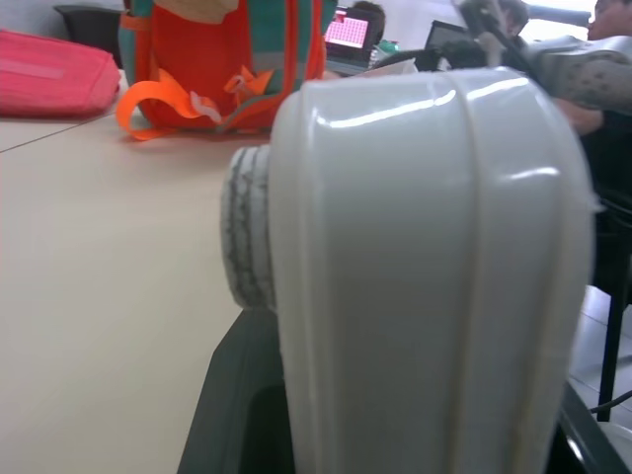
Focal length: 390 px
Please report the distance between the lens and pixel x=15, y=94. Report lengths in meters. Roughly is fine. 0.38
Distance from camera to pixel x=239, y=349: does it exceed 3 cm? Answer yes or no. Yes.
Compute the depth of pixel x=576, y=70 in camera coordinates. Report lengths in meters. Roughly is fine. 0.32
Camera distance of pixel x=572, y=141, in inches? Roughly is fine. 2
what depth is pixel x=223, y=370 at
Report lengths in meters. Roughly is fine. 0.06
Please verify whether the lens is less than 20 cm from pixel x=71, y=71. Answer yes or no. No.
